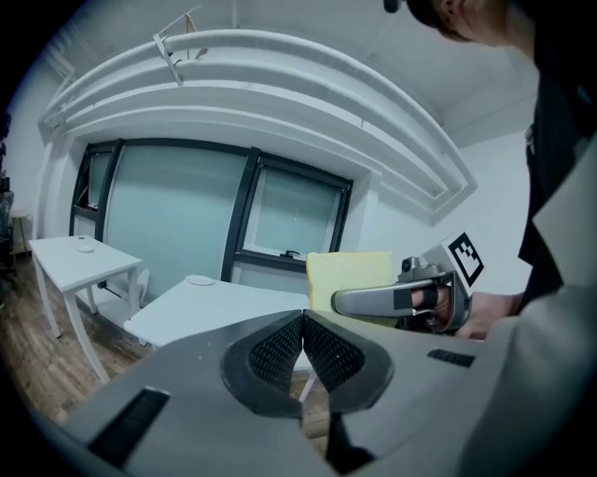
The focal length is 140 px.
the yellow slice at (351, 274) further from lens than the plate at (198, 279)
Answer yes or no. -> No.
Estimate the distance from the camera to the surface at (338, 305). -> 12.5 cm.
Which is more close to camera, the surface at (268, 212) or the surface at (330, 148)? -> The surface at (330, 148).
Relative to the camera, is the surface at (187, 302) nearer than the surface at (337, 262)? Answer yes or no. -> No.
